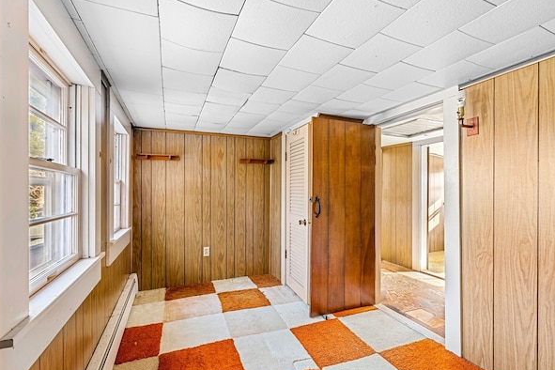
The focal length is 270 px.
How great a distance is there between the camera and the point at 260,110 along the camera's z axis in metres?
2.54

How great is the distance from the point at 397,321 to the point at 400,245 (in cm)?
198

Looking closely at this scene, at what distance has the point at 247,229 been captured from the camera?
365 centimetres

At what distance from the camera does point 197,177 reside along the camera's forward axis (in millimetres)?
3403

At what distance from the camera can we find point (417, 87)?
1.96m

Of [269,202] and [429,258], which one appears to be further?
[429,258]

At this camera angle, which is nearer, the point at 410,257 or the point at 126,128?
the point at 126,128

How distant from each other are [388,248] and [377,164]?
2.14m

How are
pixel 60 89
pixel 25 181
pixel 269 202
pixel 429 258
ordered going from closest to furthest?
pixel 25 181 → pixel 60 89 → pixel 269 202 → pixel 429 258

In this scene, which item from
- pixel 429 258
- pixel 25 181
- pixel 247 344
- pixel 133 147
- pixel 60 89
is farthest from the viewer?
pixel 429 258

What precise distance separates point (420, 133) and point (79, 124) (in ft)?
12.0

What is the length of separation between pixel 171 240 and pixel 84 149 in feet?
6.58

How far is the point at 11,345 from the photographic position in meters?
0.74

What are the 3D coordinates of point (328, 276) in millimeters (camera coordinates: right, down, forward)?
(481, 867, 2547)

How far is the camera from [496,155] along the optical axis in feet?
5.59

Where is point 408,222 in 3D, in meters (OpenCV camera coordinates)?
(1.97, 0.56, 4.05)

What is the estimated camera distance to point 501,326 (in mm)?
1659

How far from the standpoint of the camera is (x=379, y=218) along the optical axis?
9.14ft

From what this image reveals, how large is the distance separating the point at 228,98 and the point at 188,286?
2309mm

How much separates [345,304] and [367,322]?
11.3 inches

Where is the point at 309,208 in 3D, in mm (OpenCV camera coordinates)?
(303, 228, 2560)

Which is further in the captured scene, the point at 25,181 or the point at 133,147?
the point at 133,147

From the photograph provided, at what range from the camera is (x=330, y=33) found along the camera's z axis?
127 cm
